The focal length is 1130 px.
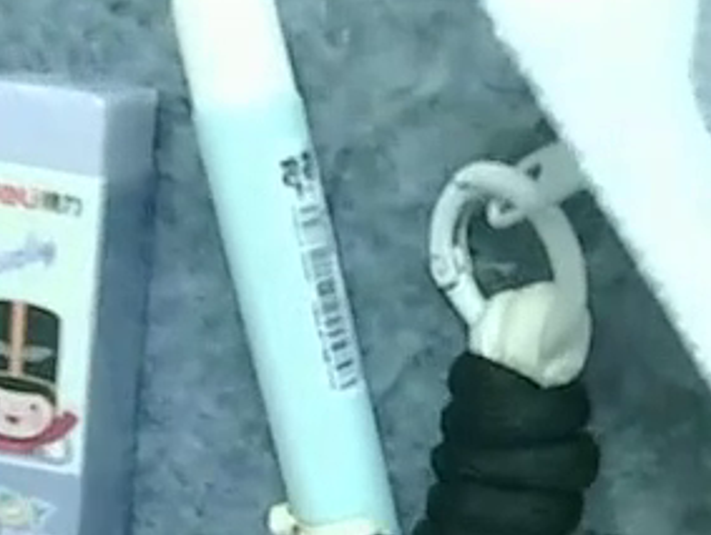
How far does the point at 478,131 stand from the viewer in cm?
13.0

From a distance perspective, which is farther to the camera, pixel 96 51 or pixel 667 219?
pixel 96 51

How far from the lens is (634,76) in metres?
0.094

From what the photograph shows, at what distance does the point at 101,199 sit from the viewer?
0.410 feet

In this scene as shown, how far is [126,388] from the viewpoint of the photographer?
0.456 ft

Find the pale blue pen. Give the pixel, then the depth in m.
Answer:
(290, 307), 0.126 m

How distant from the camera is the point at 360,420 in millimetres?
129

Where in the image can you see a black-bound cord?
[501, 486]

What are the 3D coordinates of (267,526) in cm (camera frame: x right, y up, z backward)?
(-1.1, -3.3, -14.3)

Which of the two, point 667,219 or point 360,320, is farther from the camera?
point 360,320

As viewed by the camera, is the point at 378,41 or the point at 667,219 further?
the point at 378,41

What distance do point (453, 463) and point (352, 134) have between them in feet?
0.130

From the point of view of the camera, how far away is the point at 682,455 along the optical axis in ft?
0.428

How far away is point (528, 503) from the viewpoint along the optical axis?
0.119m

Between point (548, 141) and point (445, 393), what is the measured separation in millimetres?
32

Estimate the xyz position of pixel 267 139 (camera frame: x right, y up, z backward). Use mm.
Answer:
(-9, 14, -124)

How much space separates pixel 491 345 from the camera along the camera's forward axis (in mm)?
124

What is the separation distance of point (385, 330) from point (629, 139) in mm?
50
